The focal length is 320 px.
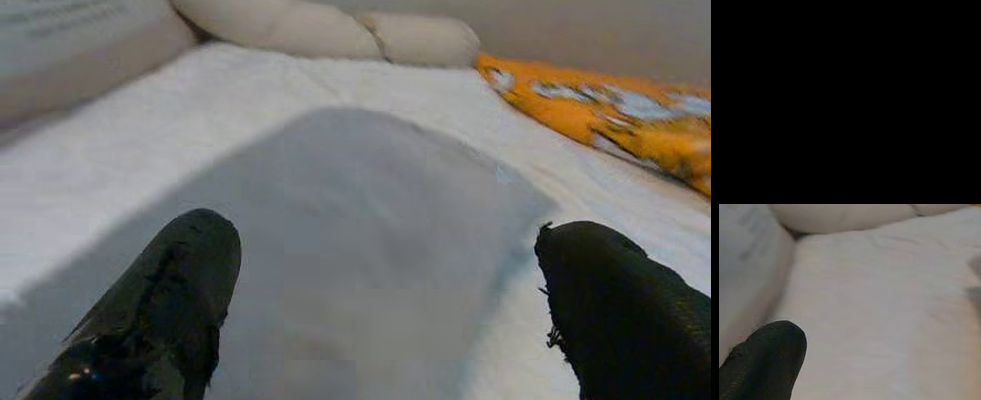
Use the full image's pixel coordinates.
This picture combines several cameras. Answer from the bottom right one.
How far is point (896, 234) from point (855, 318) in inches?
19.11

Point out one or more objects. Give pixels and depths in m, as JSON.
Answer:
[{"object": "sheet", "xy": [875, 332], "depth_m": 0.507}]

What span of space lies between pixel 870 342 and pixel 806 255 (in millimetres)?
502

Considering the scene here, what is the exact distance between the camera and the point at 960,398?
1.151ft

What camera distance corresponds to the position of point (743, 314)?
0.477 m

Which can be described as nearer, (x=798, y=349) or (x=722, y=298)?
(x=798, y=349)

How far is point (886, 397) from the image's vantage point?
14.67 inches

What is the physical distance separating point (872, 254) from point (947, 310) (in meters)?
0.367

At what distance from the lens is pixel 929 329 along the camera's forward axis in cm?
49.4

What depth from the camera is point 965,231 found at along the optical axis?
0.906m

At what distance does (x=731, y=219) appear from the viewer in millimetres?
581

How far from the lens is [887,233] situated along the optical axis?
99.3 centimetres

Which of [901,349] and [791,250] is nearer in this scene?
[901,349]

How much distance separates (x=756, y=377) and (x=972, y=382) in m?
0.355

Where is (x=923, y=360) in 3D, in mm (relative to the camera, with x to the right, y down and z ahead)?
(100, 80, 425)

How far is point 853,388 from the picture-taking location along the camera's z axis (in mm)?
399

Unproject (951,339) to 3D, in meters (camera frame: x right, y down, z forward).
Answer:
(0.150, 0.057, 0.458)

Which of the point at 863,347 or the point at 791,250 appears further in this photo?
the point at 791,250
